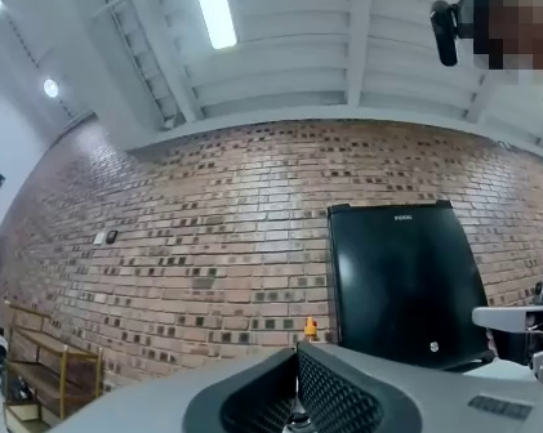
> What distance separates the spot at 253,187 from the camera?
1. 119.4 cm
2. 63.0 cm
1.
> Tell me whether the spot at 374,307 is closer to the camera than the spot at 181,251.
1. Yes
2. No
1.
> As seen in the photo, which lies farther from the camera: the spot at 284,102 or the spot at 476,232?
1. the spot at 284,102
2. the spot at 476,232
1.
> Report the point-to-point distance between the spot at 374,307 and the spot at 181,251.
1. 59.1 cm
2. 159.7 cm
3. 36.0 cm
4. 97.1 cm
4.
